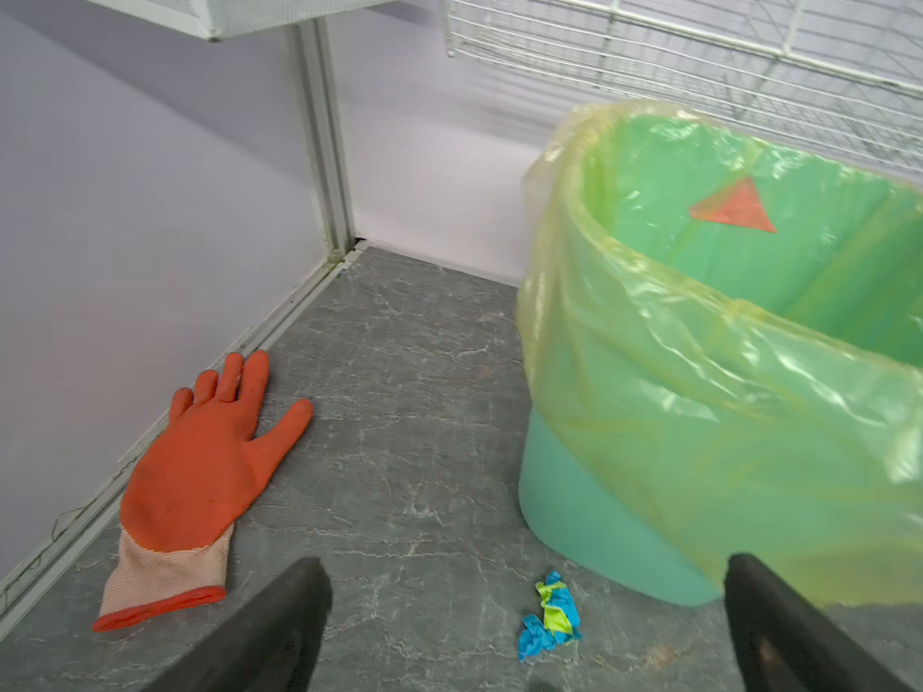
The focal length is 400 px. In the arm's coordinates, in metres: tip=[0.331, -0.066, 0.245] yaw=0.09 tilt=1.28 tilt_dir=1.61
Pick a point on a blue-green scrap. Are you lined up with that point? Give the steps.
Blue-green scrap: at (547, 614)
Going straight down, the gripper lands: below the picture
Offset right in the picture ≈ 0.062 m
Offset up in the picture ≈ 0.058 m
Picture right, in the arm's axes = (cos(yaw), sin(yaw)) = (cos(0.09), sin(0.09)) = (0.996, 0.090)
Picture up, in the arm's axes = (-sin(yaw), cos(yaw)) = (-0.090, 0.996)
Move = offset right * picture right + offset up * picture up = 0.062 * (0.996, 0.090) + 0.058 * (-0.090, 0.996) = (0.057, 0.063) m
Goal = tip + move = (0.331, -0.066) + (0.057, 0.063) = (0.388, -0.003) m
Distance to move = sqrt(0.057^2 + 0.063^2) = 0.085 m
Lined up (within 0.02 m)? 0.085 >= 0.02, so no
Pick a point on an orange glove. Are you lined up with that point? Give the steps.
Orange glove: at (204, 470)
Going straight down, the gripper lands: below the picture
Offset right in the picture ≈ -0.210 m
Offset up in the picture ≈ 0.141 m
Picture right, in the arm's axes = (cos(yaw), sin(yaw)) = (cos(0.09), sin(0.09)) = (0.996, 0.090)
Picture up, in the arm's axes = (-sin(yaw), cos(yaw)) = (-0.090, 0.996)
Move = offset right * picture right + offset up * picture up = -0.210 * (0.996, 0.090) + 0.141 * (-0.090, 0.996) = (-0.222, 0.122) m
Goal = tip + move = (0.331, -0.066) + (-0.222, 0.122) = (0.109, 0.056) m
Distance to move = sqrt((-0.222)^2 + 0.122^2) = 0.253 m
Lined up (within 0.02 m)? 0.253 >= 0.02, so no
